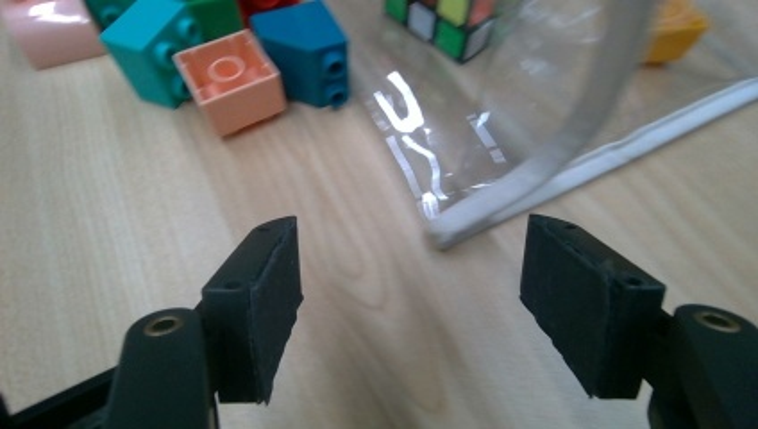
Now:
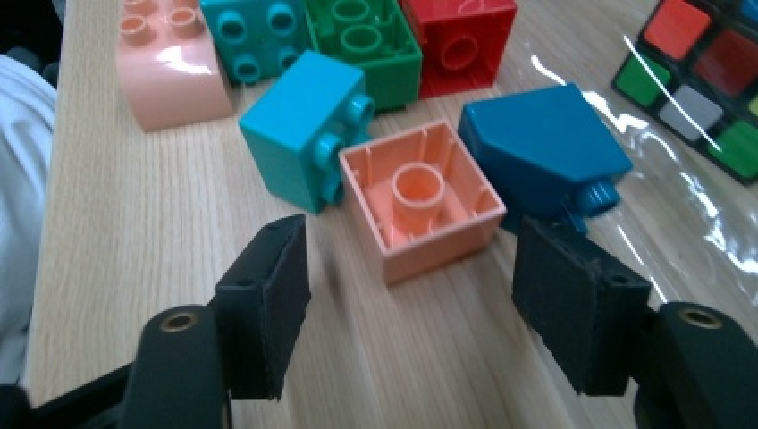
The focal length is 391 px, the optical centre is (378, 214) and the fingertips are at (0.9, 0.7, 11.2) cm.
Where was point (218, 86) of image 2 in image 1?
[92, 31]
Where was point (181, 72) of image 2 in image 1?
[60, 21]
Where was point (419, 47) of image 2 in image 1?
out of view
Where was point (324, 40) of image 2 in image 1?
out of view
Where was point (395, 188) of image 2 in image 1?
[213, 72]
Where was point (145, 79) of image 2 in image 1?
[31, 27]
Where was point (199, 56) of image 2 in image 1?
[72, 7]
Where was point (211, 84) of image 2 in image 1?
[86, 30]
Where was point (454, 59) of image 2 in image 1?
[266, 2]
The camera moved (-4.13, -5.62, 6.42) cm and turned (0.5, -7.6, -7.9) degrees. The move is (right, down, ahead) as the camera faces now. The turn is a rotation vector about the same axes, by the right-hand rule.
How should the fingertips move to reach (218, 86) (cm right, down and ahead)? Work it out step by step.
Match in image 1: (92, 31)
Lens distortion: small
With the camera's turn undone = (92, 31) rotated by (-0.5, 7.6, 7.9) degrees = (190, 18)
Parallax in y = 18 - 86 = -68 px
Pixels from centre = 18 - 214 = -196 px
Depth = (focal length * move down - pixels from centre * move ahead) / parallax = (391 * (-5.62) - (-196) * 6.42) / (-68) = (-2197.42 - (-1258.32)) / (-68) = -939.1 / (-68) = 13.8 cm
Right of the camera = (x - centre x) * depth / focal length = (218 - 378) * 13.8 / 391 = -5.6 cm
Down from the camera = (y - centre y) * depth / focal length = (86 - 214) * 13.8 / 391 = -4.5 cm
From the fingertips = (right, down, depth) - fingertips = (-5.6, -4.5, 13.8) - (0.9, 0.7, 11.2) = (-6.5, -5.2, 2.6) cm
Between the fingers? no
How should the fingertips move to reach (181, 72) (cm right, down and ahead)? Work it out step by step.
Match in image 1: (60, 21)
Lens distortion: small
With the camera's turn undone = (60, 21) rotated by (-0.5, 7.6, 7.9) degrees = (165, 7)
Parallax in y = 7 - 72 = -65 px
Pixels from centre = 7 - 214 = -207 px
Depth = (focal length * move down - pixels from centre * move ahead) / parallax = (391 * (-5.62) - (-207) * 6.42) / (-65) = (-2197.42 - (-1328.94)) / (-65) = -868.48 / (-65) = 13.4 cm
Right of the camera = (x - centre x) * depth / focal length = (181 - 378) * 13.4 / 391 = -6.8 cm
Down from the camera = (y - centre y) * depth / focal length = (72 - 214) * 13.4 / 391 = -4.9 cm
From the fingertips = (right, down, depth) - fingertips = (-6.8, -4.9, 13.4) - (0.9, 0.7, 11.2) = (-7.7, -5.6, 2.2) cm
Between the fingers? no
